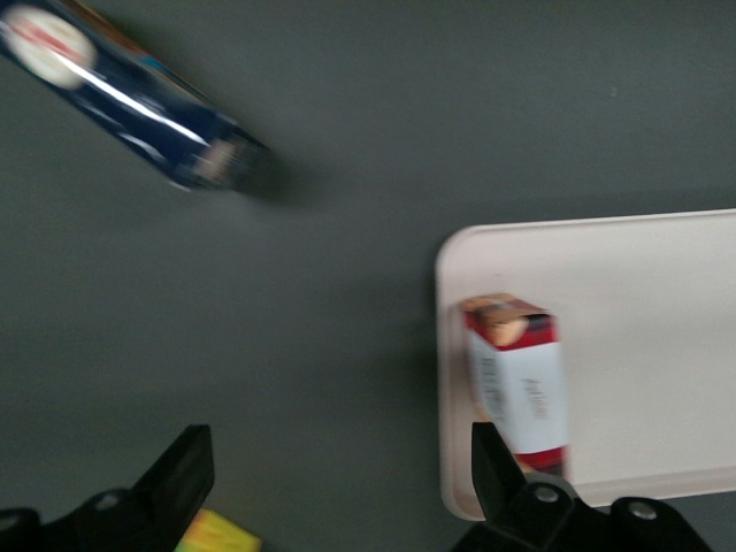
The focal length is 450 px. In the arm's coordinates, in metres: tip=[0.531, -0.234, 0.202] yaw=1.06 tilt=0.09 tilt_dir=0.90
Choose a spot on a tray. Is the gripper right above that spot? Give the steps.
Tray: at (644, 288)
Where the gripper would land: (333, 305)
Gap right in the image ≈ 0.261 m
Gap up in the image ≈ 0.007 m
Image right, in the arm's axes = (cos(yaw), sin(yaw)) = (cos(1.06), sin(1.06)) = (0.489, 0.872)
Image up, in the arm's axes = (-sin(yaw), cos(yaw)) = (-0.872, 0.489)
Move = gap right × image right + gap up × image up = 0.261 × (0.489, 0.872) + 0.007 × (-0.872, 0.489) = (0.122, 0.231) m
Target = tip + move = (0.531, -0.234) + (0.122, 0.231) = (0.653, -0.003) m
Length of the move = √(0.122² + 0.231²) = 0.261 m
Lined up (within 0.02 m)? 0.261 ≥ 0.02, so no
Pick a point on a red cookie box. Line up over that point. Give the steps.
Red cookie box: at (518, 385)
Where the gripper would land: (333, 305)
Gap right in the image ≈ 0.112 m
Gap up in the image ≈ -0.032 m
Image right, in the arm's axes = (cos(yaw), sin(yaw)) = (cos(1.06), sin(1.06)) = (0.489, 0.872)
Image up, in the arm's axes = (-sin(yaw), cos(yaw)) = (-0.872, 0.489)
Move = gap right × image right + gap up × image up = 0.112 × (0.489, 0.872) + (-0.032) × (-0.872, 0.489) = (0.083, 0.082) m
Target = tip + move = (0.531, -0.234) + (0.083, 0.082) = (0.614, -0.152) m
Length of the move = √(0.083² + 0.082²) = 0.117 m
Lined up before the move (within 0.02 m)? 0.117 ≥ 0.02, so no
